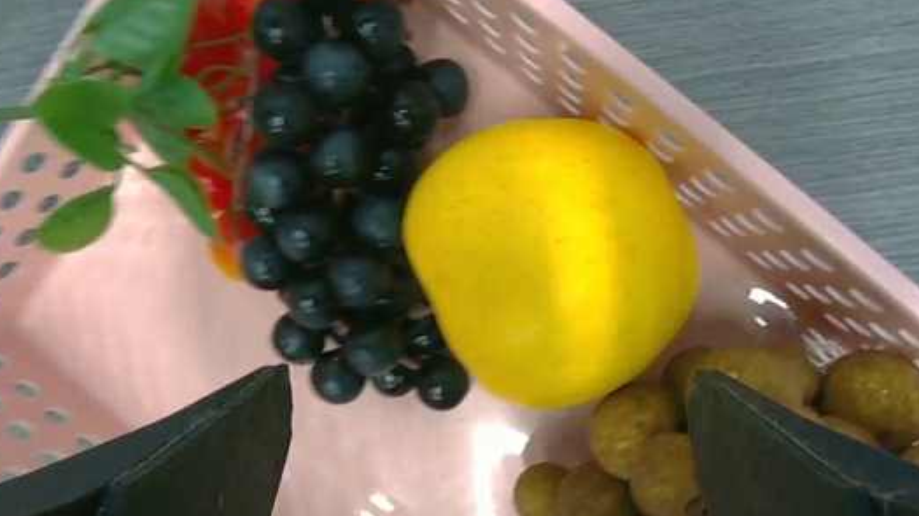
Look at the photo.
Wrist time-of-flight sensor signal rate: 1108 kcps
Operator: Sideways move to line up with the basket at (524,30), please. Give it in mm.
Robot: 9 millimetres right
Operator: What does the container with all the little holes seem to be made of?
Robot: It seems to be made of smooth, shiny plastic.
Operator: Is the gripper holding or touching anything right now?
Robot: Nothing appears to be held
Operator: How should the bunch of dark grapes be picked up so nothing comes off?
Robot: Grip the bunch gently around its middle and lift slowly so the individual grapes aren't pulled loose.
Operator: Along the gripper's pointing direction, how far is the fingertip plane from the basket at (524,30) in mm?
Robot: 80 millimetres
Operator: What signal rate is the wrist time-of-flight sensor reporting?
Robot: The wrist time-of-flight sensor is reporting a signal rate of 1108 kcps.
